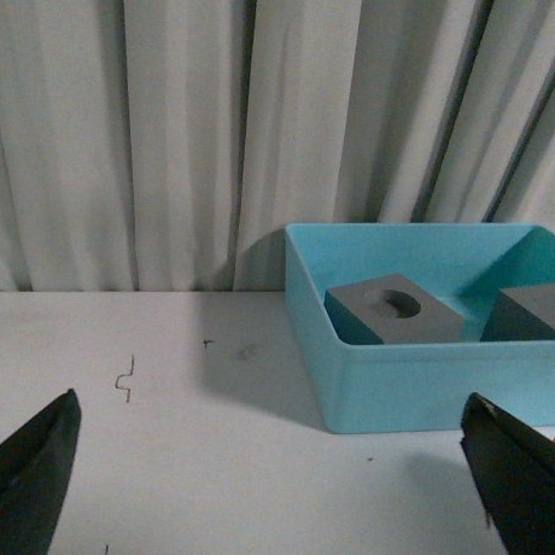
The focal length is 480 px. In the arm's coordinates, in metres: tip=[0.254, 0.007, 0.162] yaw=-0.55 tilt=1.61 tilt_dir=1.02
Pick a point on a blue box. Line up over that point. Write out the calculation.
Blue box: pixel (398, 386)
Where the gripper would land: below the picture
Error right in the picture ≈ 0.144 m
Error up in the picture ≈ 0.224 m
Picture right, in the arm's axes = (cos(yaw), sin(yaw)) = (cos(-0.55), sin(-0.55)) = (0.853, -0.523)
Picture up, in the arm's axes = (-sin(yaw), cos(yaw)) = (0.523, 0.853)
Move = error right × picture right + error up × picture up = 0.144 × (0.853, -0.523) + 0.224 × (0.523, 0.853) = (0.240, 0.116) m
Target = tip + move = (0.254, 0.007) + (0.240, 0.116) = (0.494, 0.123) m
Distance to move = √(0.240² + 0.116²) = 0.267 m
Lined up before the move (within 0.02 m)? 0.267 ≥ 0.02, so no
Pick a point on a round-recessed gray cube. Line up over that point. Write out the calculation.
Round-recessed gray cube: pixel (379, 310)
Where the gripper would land: below the picture
Error right in the picture ≈ 0.154 m
Error up in the picture ≈ 0.319 m
Picture right, in the arm's axes = (cos(yaw), sin(yaw)) = (cos(-0.55), sin(-0.55)) = (0.853, -0.523)
Picture up, in the arm's axes = (-sin(yaw), cos(yaw)) = (0.523, 0.853)
Move = error right × picture right + error up × picture up = 0.154 × (0.853, -0.523) + 0.319 × (0.523, 0.853) = (0.298, 0.192) m
Target = tip + move = (0.254, 0.007) + (0.298, 0.192) = (0.552, 0.199) m
Distance to move = √(0.298² + 0.192²) = 0.354 m
Lined up before the move (within 0.02 m)? 0.354 ≥ 0.02, so no
